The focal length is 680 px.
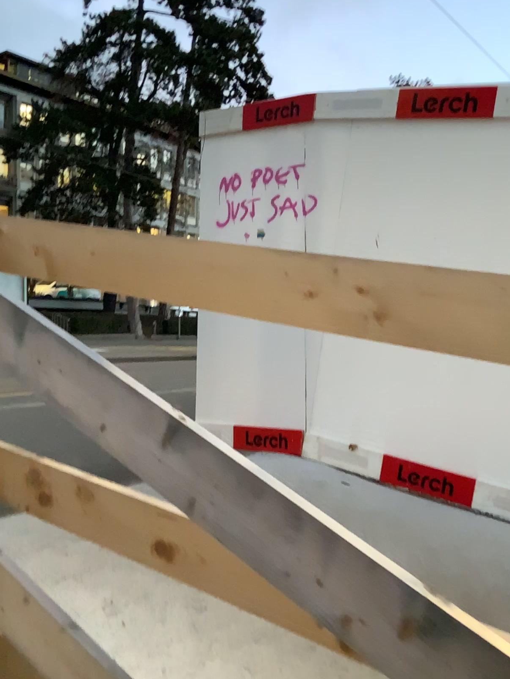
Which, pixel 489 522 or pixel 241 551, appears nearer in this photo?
pixel 241 551

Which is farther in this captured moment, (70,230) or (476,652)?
(70,230)

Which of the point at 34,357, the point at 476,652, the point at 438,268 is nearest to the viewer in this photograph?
the point at 476,652

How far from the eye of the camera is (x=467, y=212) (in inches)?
136

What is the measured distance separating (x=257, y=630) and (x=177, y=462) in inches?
44.1

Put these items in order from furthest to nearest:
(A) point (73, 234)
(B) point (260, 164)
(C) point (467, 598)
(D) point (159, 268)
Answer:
1. (B) point (260, 164)
2. (C) point (467, 598)
3. (A) point (73, 234)
4. (D) point (159, 268)

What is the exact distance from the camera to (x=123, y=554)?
4.52 feet

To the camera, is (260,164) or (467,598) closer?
(467,598)

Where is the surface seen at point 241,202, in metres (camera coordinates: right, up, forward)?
(-0.08, 0.85, 4.20)

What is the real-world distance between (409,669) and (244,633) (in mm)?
1166

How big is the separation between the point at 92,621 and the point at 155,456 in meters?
1.05

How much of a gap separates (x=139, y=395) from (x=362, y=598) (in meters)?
0.46

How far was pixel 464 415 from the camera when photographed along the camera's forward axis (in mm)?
3478

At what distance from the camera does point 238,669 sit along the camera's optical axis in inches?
69.8

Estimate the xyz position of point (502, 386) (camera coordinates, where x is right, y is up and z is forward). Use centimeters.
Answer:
(122, -23, 334)

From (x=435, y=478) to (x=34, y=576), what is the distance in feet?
7.23

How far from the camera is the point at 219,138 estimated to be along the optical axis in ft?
13.9

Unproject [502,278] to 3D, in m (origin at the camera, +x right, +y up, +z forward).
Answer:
(0.34, 0.08, 0.94)

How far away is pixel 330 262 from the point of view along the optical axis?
112 centimetres

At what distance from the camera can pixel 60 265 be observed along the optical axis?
144cm

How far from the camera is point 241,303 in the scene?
121cm

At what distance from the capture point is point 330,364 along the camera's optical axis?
3927mm

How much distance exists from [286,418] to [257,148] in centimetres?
164
